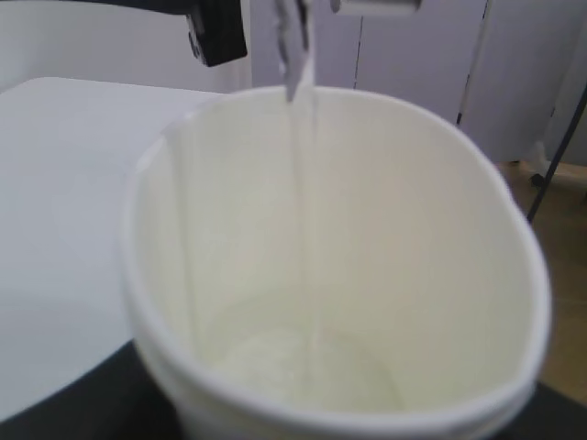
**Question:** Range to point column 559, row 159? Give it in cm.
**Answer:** about 42 cm

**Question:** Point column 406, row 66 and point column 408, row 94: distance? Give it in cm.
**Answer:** about 12 cm

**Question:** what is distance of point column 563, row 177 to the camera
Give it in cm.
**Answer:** about 214 cm

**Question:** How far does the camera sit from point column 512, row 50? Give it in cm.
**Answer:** about 175 cm

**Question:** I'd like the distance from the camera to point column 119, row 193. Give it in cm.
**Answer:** about 41 cm

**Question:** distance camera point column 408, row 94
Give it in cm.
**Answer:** about 185 cm

